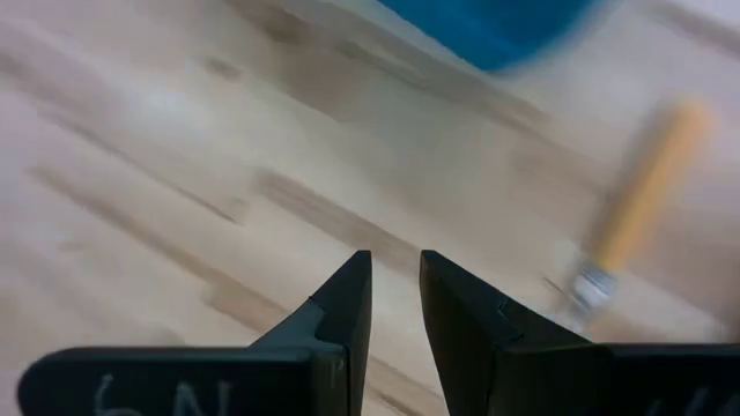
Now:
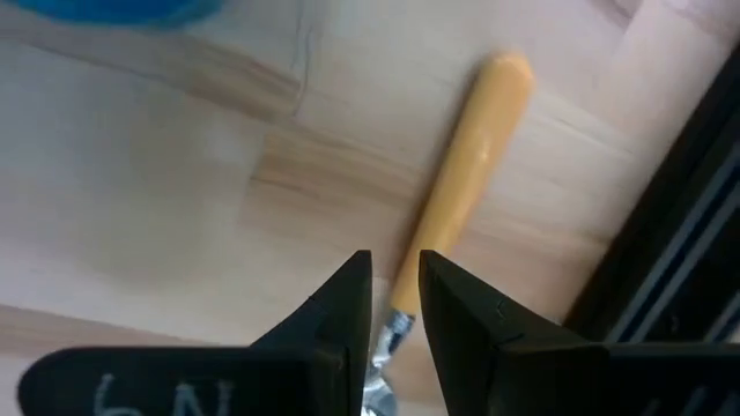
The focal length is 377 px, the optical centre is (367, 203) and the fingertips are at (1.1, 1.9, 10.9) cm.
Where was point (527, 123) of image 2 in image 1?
[703, 149]
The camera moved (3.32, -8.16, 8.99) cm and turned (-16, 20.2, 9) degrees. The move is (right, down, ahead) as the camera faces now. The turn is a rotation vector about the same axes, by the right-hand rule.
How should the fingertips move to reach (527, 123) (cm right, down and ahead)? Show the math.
Same point in image 1: (703, 149)
Lens distortion: small
Corrected for the turn = (703, 149) rotated by (16, -20.2, -9) degrees = (516, 20)
Parallax in y = 20 - 123 = -103 px
Pixels from centre = 20 - 203 = -183 px
Depth = (focal length × move down - pixels from centre × move ahead) / parallax = (377 × (-8.16) - (-183) × 8.99) / (-103) = (-3076.32 - (-1645.17)) / (-103) = -1431.15 / (-103) = 13.9 cm
Right of the camera = (x - centre x) × depth / focal length = (527 - 367) × 13.9 / 377 = 5.9 cm
Down from the camera = (y - centre y) × depth / focal length = (123 - 203) × 13.9 / 377 = -2.9 cm
Offset = (right, down, depth) - fingertips = (5.9, -2.9, 13.9) - (1.1, 1.9, 10.9) = (4.8, -4.8, 3.0) cm
If I closed now, would that point be between the fingertips? no
